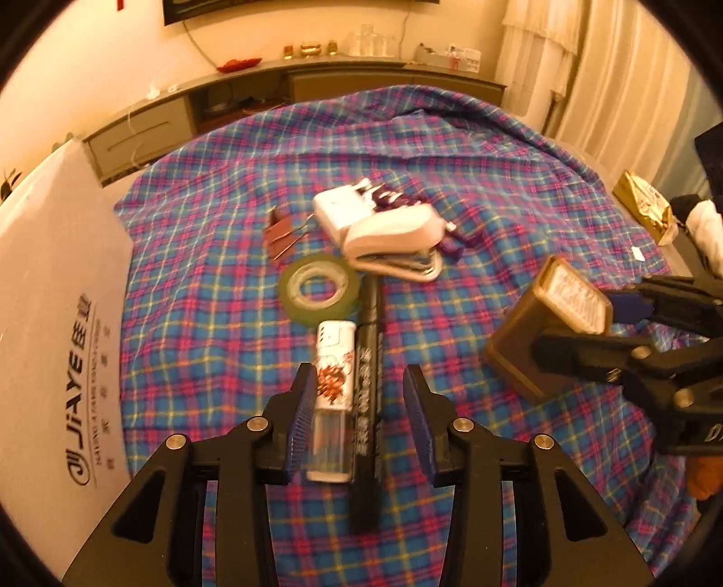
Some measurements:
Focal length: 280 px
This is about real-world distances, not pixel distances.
The direct distance between the spot at [566, 405] and the spot at [176, 334] works out to 23 centimeters.
The z-distance from the camera to the spot at [211, 208] is 22 centimeters.
Measured point to point, the spot at [531, 391] and the spot at [152, 255] are 28 centimeters apart.
